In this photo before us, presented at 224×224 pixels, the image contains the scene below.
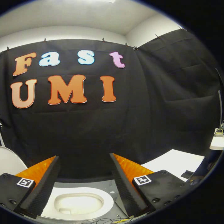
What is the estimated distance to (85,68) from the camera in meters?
0.919

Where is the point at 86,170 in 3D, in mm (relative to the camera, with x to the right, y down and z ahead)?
(-273, 869, 1061)

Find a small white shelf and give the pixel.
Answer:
(218, 143)

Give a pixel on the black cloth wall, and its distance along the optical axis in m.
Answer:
[81,130], 0.968 m

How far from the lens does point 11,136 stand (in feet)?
2.209

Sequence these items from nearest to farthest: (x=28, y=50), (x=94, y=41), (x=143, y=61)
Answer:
(x=28, y=50) → (x=94, y=41) → (x=143, y=61)

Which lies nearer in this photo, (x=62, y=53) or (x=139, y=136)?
(x=62, y=53)

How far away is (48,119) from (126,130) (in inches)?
33.91

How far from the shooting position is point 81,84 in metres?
0.915

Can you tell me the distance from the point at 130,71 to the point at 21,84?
49.42 inches

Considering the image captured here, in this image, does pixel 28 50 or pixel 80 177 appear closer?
pixel 28 50

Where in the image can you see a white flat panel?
(175, 161)

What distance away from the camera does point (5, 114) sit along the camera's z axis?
58.8 centimetres

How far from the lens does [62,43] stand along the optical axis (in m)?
0.778

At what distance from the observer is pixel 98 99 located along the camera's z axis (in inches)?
39.39

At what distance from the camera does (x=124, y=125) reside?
3.760 feet

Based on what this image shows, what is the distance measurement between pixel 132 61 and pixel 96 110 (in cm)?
89.3

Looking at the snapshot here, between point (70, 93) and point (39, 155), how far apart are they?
0.923 metres

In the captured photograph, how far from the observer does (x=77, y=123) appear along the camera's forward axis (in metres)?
0.945

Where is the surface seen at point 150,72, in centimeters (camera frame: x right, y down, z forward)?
(54.1, -57.0, 112.6)
